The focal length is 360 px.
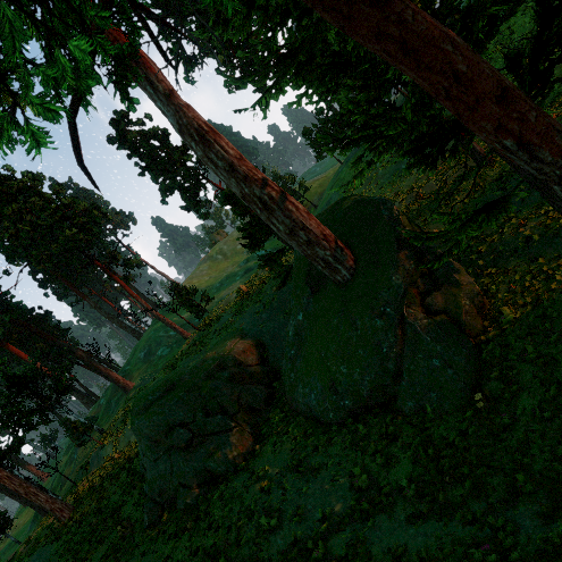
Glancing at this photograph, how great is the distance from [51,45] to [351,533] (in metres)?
11.7

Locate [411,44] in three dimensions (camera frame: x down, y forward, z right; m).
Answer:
(-2.64, 4.25, 1.48)

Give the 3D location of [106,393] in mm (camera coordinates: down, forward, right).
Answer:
(14646, 46812, -22493)

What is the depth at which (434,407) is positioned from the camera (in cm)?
1156

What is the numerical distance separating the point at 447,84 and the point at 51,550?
27572 mm

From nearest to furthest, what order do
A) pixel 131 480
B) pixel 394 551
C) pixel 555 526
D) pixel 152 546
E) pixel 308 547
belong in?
pixel 555 526 → pixel 394 551 → pixel 308 547 → pixel 152 546 → pixel 131 480

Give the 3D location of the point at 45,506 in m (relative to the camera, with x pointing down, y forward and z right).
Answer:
(13.74, 21.57, -14.21)

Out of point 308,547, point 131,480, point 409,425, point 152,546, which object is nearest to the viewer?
point 308,547

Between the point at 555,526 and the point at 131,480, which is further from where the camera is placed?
the point at 131,480

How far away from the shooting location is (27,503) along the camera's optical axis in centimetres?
3441

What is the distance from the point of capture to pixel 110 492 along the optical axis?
67.1 feet

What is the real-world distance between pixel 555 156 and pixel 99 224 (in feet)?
112

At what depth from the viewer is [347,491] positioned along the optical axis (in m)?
11.3

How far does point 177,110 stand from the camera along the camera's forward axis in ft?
49.4

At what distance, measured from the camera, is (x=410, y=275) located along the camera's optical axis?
13.5m

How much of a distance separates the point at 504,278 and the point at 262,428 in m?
12.3

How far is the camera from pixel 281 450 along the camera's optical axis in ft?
47.9

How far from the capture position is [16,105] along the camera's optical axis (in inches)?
85.1

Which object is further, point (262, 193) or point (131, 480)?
point (131, 480)

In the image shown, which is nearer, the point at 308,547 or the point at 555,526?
the point at 555,526

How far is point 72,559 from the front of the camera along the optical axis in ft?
56.4

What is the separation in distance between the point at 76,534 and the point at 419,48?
83.2 ft

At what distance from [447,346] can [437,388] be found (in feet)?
4.82
